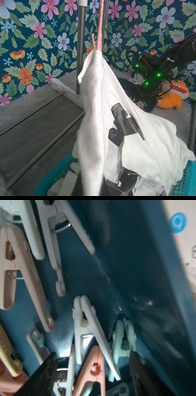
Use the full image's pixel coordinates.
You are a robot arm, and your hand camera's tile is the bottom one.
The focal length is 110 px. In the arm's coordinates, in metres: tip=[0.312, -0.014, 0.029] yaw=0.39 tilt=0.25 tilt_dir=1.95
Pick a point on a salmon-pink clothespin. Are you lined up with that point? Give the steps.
Salmon-pink clothespin: pixel (93, 369)
Spot straight below the gripper: (91, 355)
Offset right in the picture ≈ 0.002 m
Offset up in the picture ≈ -0.014 m
Picture right, in the arm's axes = (cos(yaw), sin(yaw)) = (cos(0.39), sin(0.39)) = (0.925, 0.380)
Picture up, in the arm's axes = (-sin(yaw), cos(yaw)) = (-0.380, 0.925)
Move = offset right × picture right + offset up × picture up = 0.002 × (0.925, 0.380) + (-0.014) × (-0.380, 0.925) = (0.007, -0.012) m
Target = tip + move = (0.312, -0.014) + (0.007, -0.012) = (0.319, -0.026) m
Distance to move = √(0.007² + (-0.012)²) = 0.014 m
Lined up (within 0.02 m)? 0.014 < 0.02, so yes
